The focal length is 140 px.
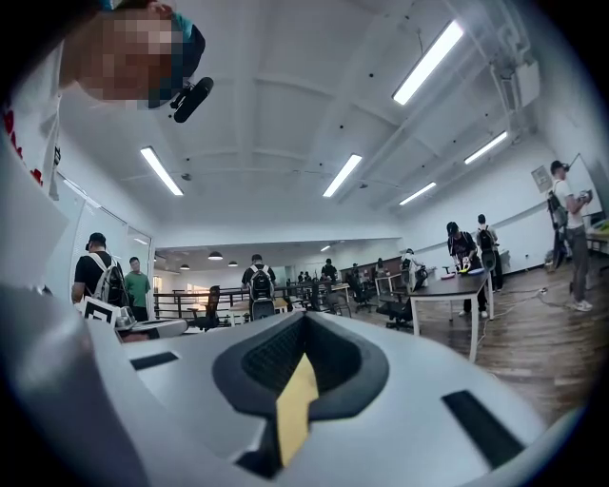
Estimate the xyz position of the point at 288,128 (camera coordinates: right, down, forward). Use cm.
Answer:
(-29.1, -208.5, 225.8)

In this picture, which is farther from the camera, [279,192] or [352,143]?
[279,192]

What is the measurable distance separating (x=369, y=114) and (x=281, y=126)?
1.611 m

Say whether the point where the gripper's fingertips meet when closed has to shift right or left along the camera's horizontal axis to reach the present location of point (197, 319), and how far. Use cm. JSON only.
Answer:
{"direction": "left", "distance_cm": 202.6}

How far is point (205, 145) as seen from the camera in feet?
7.166

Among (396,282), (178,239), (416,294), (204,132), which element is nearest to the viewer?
(416,294)

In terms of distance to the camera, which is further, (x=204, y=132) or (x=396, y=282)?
(x=396, y=282)

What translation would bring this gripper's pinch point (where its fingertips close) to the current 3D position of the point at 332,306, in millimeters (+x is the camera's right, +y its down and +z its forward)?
(713, 1609, 3268)

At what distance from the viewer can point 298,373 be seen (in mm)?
506

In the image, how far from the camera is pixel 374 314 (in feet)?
10.093

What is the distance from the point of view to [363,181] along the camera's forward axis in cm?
281.4

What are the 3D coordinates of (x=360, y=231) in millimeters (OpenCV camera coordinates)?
(1804, -297, 4453)

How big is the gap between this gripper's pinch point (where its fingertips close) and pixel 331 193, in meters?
3.038

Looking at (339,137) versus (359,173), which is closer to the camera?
(339,137)

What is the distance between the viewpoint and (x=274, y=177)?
3485 millimetres

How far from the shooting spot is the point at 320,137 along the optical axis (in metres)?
2.410

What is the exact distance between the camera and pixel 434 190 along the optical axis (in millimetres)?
3467

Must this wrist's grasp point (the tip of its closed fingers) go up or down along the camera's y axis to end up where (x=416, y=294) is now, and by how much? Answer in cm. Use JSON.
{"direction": "down", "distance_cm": 56.5}

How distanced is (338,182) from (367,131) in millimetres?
1232

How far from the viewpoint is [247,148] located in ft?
8.203

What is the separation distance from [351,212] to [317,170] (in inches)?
77.04

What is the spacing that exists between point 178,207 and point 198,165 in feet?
4.561

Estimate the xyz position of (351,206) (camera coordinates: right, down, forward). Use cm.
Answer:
(161.0, -116.0, 468.8)

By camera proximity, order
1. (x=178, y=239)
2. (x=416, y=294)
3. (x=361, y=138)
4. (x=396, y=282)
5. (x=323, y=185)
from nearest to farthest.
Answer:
1. (x=416, y=294)
2. (x=361, y=138)
3. (x=178, y=239)
4. (x=323, y=185)
5. (x=396, y=282)

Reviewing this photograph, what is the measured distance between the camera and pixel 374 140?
243.6 centimetres

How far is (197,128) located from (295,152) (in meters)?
2.000

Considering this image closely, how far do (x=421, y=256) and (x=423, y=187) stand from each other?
8.575ft
